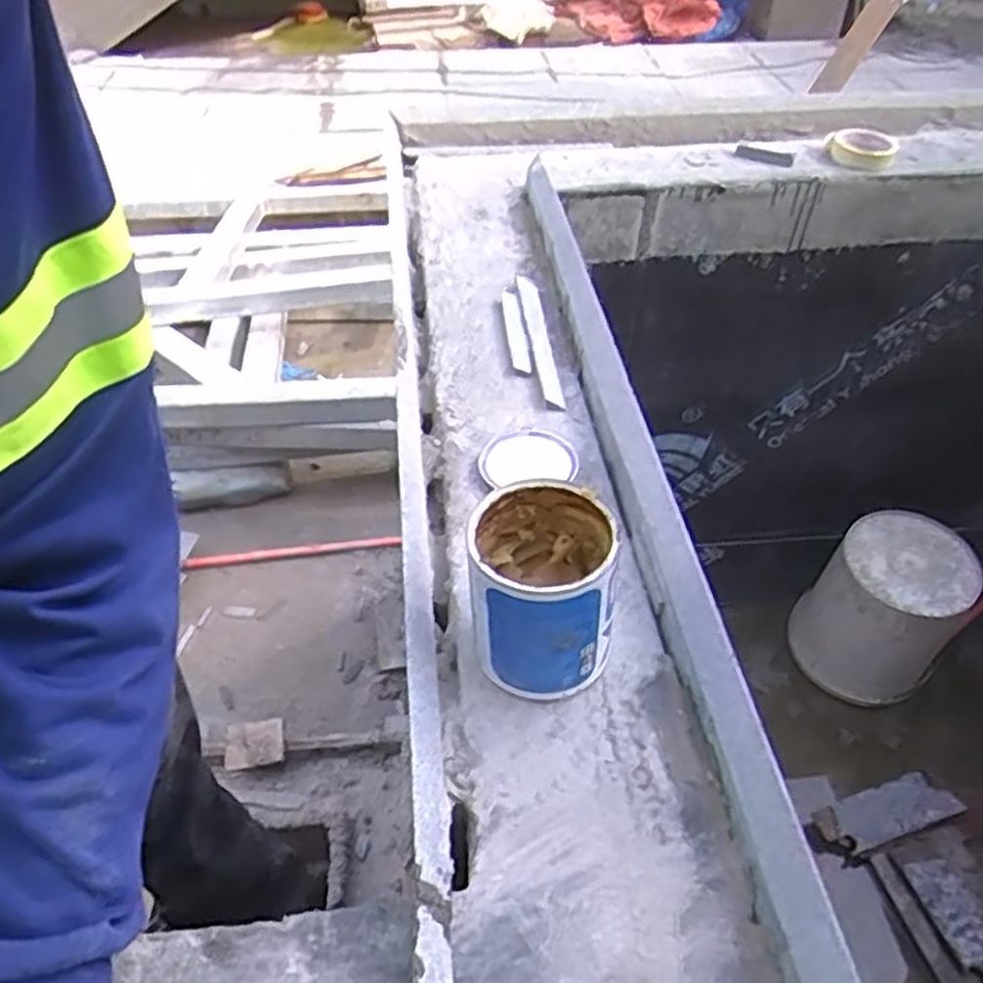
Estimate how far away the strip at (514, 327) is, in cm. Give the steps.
Opposite edges: (507, 290), (524, 375)
Physical span ≈ 9.9 cm
Apparent span = √((524 − 507)² + (375 − 290)²) = 87 px
Focal length ≈ 780 px
Depth = focal length × physical span / apparent span = 780 × 9.9 / 87 = 88.8 cm
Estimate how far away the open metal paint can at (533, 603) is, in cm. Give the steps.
Opposite edges: (544, 478), (544, 702)
Physical span ≈ 15.6 cm
Apparent span = 702 − 478 = 224 px
Depth = focal length × physical span / apparent span = 780 × 15.6 / 224 = 54.3 cm
